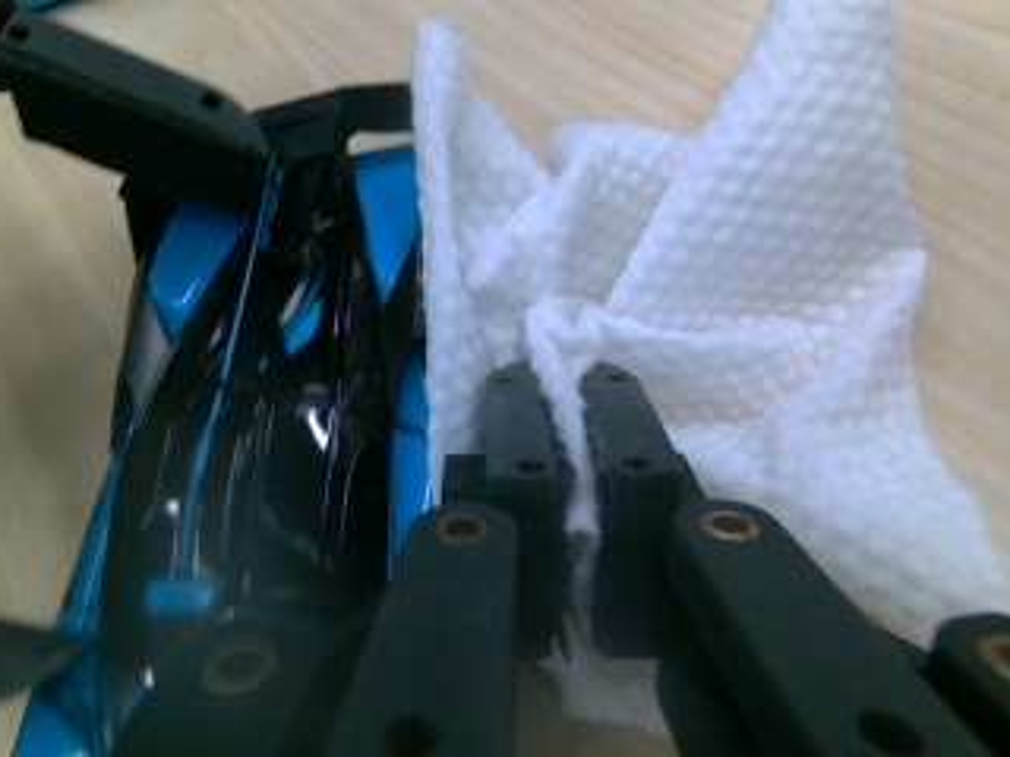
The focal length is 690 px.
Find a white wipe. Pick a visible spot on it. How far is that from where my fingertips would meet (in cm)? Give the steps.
Where the fingertips would meet: pixel (551, 430), depth ≈ 11.2 cm
White wipe: pixel (705, 260), depth ≈ 9.6 cm
Ahead = object depth - fingertip depth = 9.6 - 11.2 = -1.6 cm
Right of the fingertips ≈ 2.0 cm
Down from the fingertips ≈ -2.5 cm
Distance = √(ahead² + right² + down²) = √((-1.6)² + 2.0² + (-2.5)²) = 3.6 cm
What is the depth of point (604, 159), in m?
0.101
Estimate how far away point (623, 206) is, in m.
0.103
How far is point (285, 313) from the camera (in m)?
0.104
